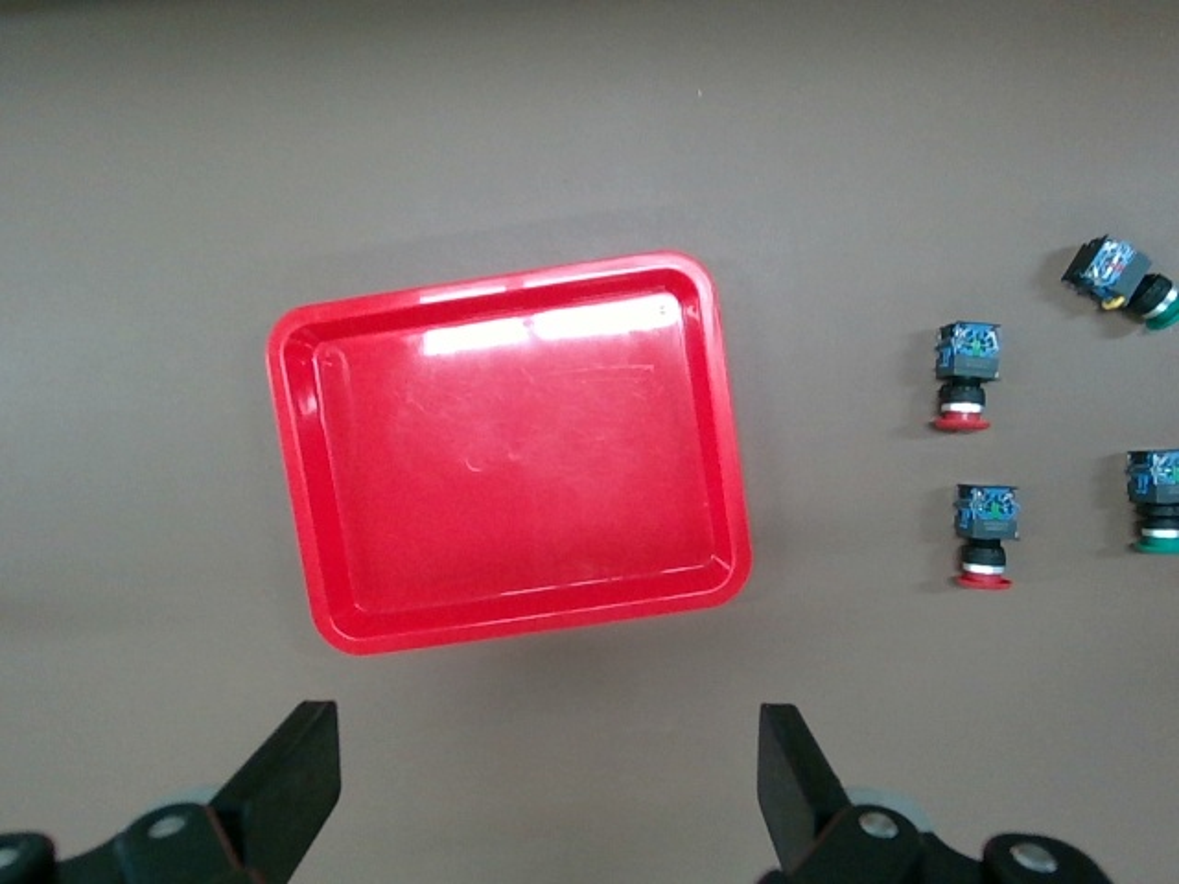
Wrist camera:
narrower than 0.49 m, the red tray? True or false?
True
